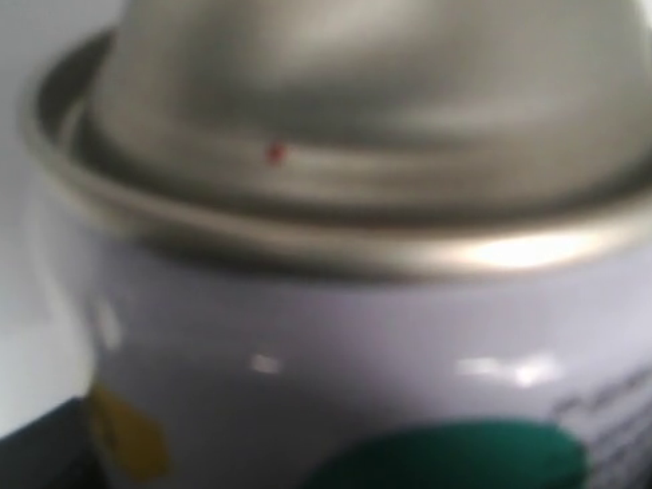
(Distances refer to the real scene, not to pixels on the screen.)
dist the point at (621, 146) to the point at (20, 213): 7 inches
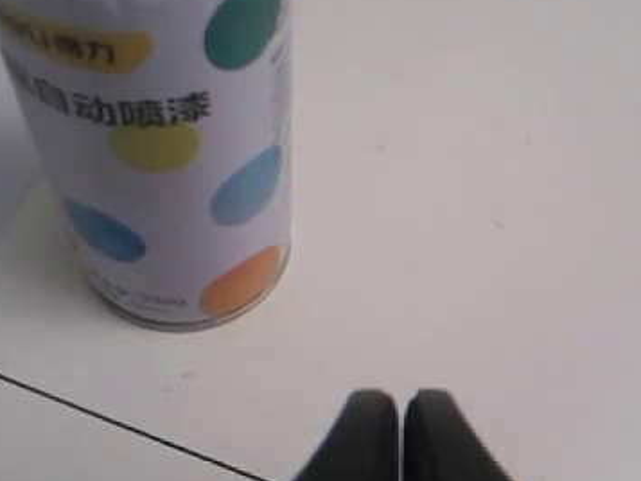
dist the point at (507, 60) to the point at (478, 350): 5 inches
